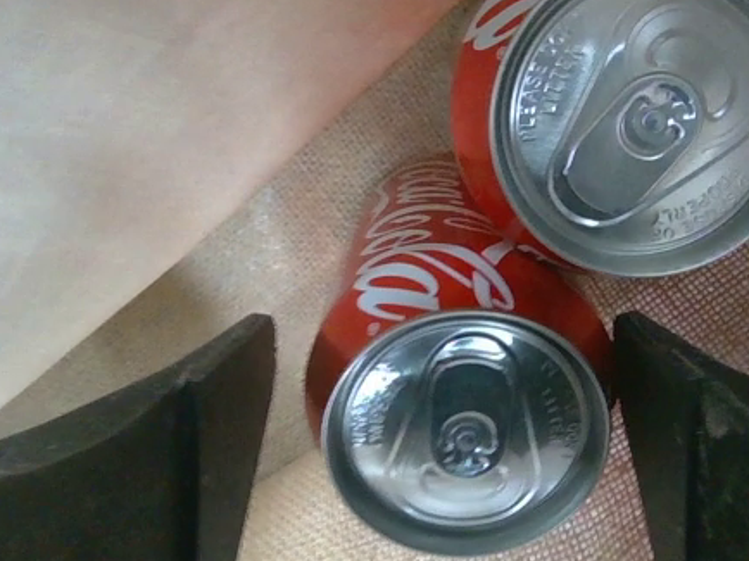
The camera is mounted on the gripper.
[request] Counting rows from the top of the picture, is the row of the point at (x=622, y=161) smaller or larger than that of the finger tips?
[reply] The row number is smaller for the point at (x=622, y=161).
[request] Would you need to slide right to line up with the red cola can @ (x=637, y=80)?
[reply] yep
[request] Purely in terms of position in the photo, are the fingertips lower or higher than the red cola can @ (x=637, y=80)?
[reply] The fingertips are lower in the photo.
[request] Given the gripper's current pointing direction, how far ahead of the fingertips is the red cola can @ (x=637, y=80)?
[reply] Looks like 0.9 cm.
